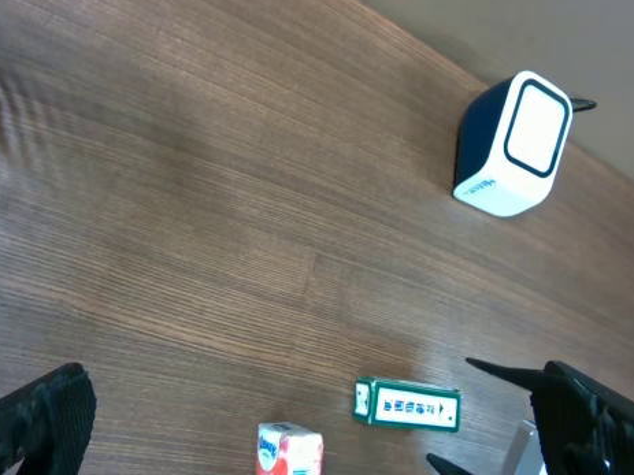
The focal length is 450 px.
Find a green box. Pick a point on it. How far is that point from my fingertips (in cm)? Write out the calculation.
Where the fingertips would meet: pixel (311, 387), depth ≈ 9.5 cm
Green box: pixel (399, 404), depth ≈ 34.9 cm
Forward = object depth − fingertip depth = 34.9 − 9.5 = 25.4 cm
Right of the fingertips ≈ 6.6 cm
Down from the fingertips ≈ 10.3 cm
Distance = √(forward² + right² + down²) = √(25.4² + 6.6² + 10.3²) = 28.2 cm
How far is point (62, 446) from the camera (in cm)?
8.4
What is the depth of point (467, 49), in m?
0.505
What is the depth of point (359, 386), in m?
0.359
